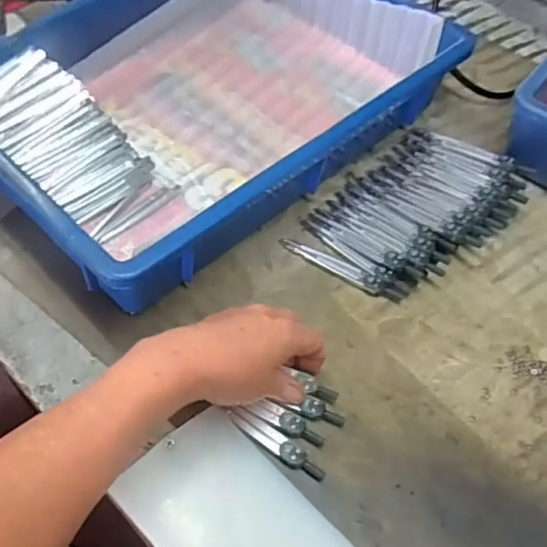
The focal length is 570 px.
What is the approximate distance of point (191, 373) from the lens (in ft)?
1.032

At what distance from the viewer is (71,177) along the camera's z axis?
1.552 feet

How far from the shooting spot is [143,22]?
59.6 centimetres

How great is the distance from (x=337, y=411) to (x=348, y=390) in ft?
0.066

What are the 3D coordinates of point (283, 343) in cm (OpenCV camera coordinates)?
(0.6, 4.5, 36.0)

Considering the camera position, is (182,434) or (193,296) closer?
(182,434)

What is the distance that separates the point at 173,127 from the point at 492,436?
38.4 cm

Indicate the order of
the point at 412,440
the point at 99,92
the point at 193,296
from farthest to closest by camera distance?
the point at 99,92
the point at 193,296
the point at 412,440

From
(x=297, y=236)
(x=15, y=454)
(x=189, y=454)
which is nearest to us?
(x=15, y=454)

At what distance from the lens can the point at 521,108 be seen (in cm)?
53.0

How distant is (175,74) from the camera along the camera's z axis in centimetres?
60.2

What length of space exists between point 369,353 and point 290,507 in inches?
5.57

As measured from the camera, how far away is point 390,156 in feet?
1.897

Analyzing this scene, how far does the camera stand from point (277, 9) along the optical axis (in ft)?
2.234

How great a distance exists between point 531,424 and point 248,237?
0.873ft

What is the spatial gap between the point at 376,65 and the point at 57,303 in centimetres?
41.8

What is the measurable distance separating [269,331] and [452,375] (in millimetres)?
168

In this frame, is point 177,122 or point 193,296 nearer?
point 193,296

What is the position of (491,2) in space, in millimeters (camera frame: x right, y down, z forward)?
(256, -318, 743)

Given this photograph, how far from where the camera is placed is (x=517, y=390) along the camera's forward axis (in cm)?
43.9

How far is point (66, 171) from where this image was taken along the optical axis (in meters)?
0.471

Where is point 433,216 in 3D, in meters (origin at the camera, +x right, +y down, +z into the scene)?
(0.135, -0.046, 0.507)

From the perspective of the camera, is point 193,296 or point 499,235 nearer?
point 193,296
